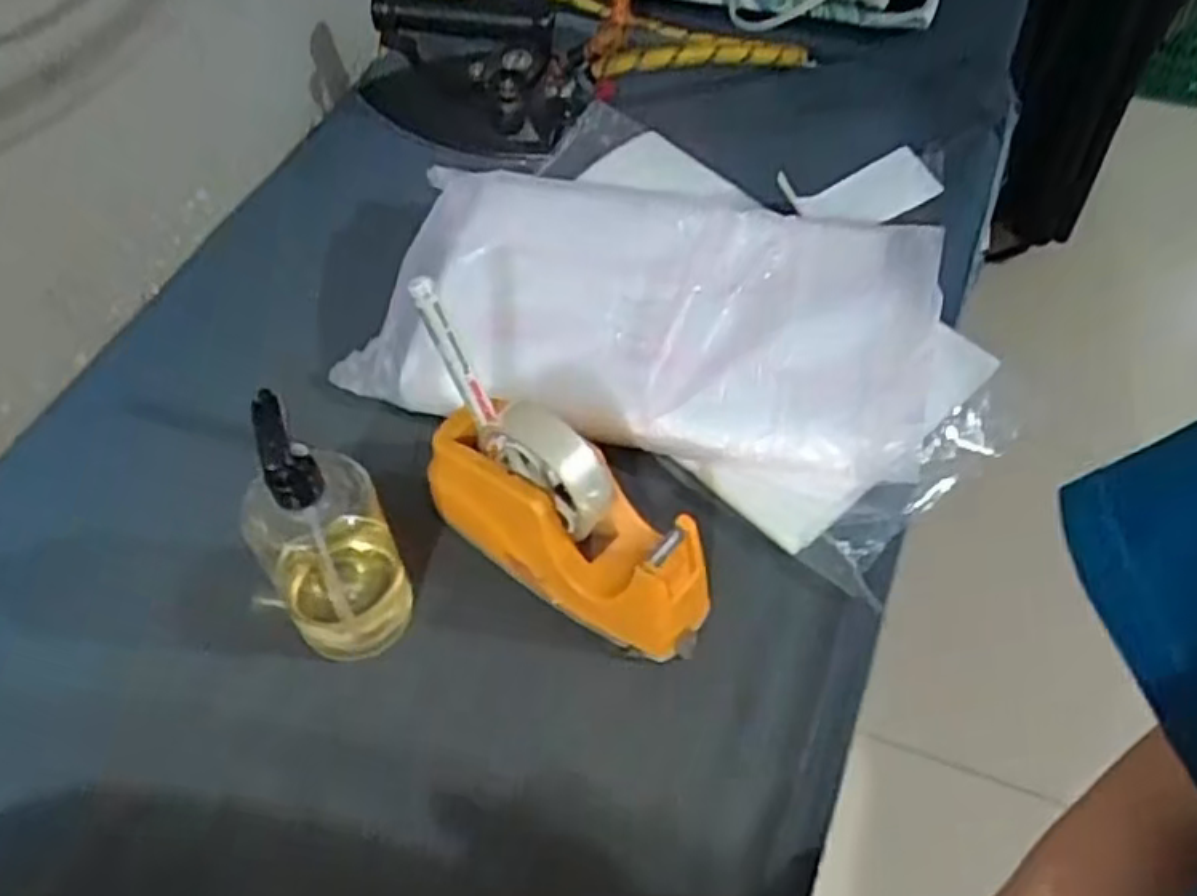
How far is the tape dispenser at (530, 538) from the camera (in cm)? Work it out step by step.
Endpoints: (426, 472), (711, 608)
Real size ≈ 19.1 cm
Size in pixels = √((711 - 426)² + (608 - 472)²) = 316 px
Focal length ≈ 940 px
Distance = focal length × real size / size in pixels = 940 × 19.1 / 316 = 56.8 cm
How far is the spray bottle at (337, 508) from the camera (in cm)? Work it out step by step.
Endpoints: (254, 394), (382, 652)
Real size ≈ 15.8 cm
Size in pixels = √((382 - 254)² + (652 - 394)²) = 288 px
Distance = focal length × real size / size in pixels = 940 × 15.8 / 288 = 51.6 cm
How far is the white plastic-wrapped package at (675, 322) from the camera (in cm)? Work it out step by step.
Endpoints: (330, 372), (919, 445)
Real size ≈ 43.1 cm
Size in pixels = √((919 - 330)² + (445 - 372)²) = 594 px
Distance = focal length × real size / size in pixels = 940 × 43.1 / 594 = 68.2 cm
